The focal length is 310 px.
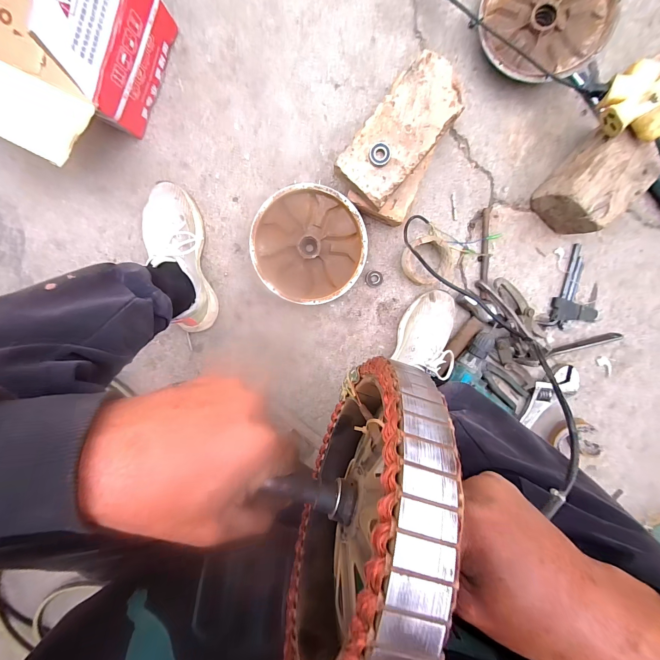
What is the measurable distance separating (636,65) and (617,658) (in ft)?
2.35

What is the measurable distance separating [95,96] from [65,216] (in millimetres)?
252

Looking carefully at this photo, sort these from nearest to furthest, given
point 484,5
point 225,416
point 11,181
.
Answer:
1. point 225,416
2. point 484,5
3. point 11,181

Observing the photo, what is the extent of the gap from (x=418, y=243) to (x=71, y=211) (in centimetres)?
67.4

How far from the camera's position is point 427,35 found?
56.3 cm

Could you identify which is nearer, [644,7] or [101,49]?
[101,49]

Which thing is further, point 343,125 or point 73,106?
point 343,125

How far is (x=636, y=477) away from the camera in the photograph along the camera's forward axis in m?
0.75

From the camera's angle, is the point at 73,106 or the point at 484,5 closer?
the point at 73,106

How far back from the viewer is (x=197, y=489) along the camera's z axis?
0.501 feet

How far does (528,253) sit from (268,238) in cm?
52.6

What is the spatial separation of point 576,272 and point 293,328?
597mm

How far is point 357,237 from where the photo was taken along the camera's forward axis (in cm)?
59.3

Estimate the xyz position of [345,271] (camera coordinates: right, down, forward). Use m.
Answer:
(0.031, -0.116, 0.606)

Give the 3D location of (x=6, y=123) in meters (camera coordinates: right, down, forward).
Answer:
(-0.470, -0.300, 0.448)

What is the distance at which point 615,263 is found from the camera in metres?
0.64

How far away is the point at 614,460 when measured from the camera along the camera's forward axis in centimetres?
73.2

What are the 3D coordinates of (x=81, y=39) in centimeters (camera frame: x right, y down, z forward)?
(-33.6, -39.3, 41.7)

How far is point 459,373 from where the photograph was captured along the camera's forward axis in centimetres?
62.4

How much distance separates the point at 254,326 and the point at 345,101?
46.5 centimetres

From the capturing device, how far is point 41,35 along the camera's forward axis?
377 millimetres

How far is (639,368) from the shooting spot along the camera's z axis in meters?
0.69

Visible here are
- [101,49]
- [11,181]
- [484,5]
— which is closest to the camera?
[101,49]
